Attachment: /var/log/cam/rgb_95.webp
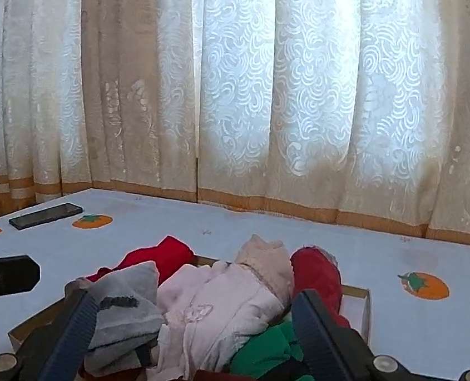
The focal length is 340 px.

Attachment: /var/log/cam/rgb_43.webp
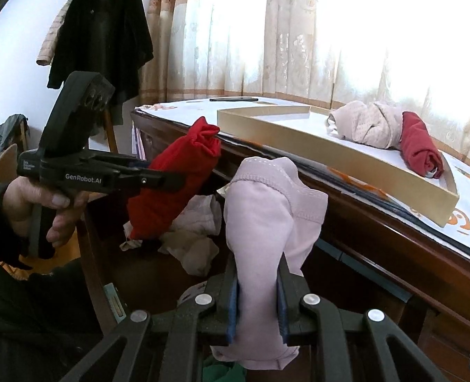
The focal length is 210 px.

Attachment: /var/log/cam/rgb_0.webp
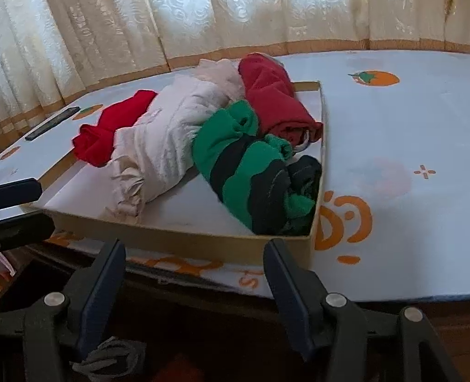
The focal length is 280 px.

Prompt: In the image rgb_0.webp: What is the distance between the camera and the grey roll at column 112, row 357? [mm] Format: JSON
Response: {"result_mm": 270}

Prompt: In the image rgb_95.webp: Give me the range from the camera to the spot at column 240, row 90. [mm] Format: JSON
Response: {"result_mm": 740}

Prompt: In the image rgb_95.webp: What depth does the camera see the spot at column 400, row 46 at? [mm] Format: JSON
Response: {"result_mm": 590}

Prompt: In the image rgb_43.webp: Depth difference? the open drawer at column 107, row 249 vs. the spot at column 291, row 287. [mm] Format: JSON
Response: {"result_mm": 196}

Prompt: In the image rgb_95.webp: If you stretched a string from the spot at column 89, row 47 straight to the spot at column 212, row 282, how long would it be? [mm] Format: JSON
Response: {"result_mm": 793}

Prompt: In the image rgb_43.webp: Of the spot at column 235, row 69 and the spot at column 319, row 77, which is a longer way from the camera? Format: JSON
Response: {"result": "spot at column 235, row 69"}

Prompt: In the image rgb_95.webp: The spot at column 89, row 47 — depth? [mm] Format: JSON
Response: {"result_mm": 820}

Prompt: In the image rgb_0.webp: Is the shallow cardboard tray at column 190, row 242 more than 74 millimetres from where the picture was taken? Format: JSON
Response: {"result": true}

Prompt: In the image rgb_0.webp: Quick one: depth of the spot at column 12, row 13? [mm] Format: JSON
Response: {"result_mm": 598}

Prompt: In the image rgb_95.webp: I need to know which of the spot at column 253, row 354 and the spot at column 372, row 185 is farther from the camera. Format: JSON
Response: {"result": "spot at column 372, row 185"}

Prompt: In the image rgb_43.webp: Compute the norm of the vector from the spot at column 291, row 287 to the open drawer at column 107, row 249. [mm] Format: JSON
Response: {"result_mm": 300}

